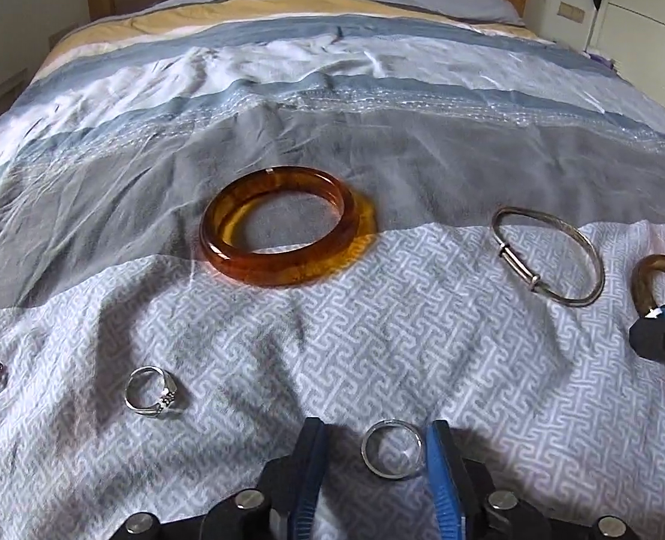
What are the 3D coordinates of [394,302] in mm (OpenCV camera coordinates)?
(24, 13, 140)

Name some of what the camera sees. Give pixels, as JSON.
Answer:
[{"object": "stone ring", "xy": [151, 392]}, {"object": "amber bangle", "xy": [283, 233]}, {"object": "silver wire bangle", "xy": [551, 262]}, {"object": "plain silver ring", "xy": [392, 448]}]

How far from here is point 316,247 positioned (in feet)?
0.509

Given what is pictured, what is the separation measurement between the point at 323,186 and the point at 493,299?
101 millimetres

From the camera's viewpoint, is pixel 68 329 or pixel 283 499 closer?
pixel 283 499

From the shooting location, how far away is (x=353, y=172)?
0.206m

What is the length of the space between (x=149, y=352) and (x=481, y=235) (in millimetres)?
155

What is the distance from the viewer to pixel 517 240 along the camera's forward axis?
17.1 cm

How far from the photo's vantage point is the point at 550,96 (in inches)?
15.31

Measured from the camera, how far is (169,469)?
9.3 cm

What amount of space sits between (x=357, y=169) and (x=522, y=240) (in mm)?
99

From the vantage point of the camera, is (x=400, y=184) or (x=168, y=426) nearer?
(x=168, y=426)

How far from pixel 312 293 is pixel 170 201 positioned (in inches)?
4.35

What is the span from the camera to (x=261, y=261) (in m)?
0.151

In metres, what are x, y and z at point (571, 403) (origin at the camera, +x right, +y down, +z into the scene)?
(0.086, 0.045, 0.106)

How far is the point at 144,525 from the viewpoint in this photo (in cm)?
5.8

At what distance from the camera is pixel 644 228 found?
187 millimetres

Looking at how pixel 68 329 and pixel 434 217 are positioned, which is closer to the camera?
pixel 68 329
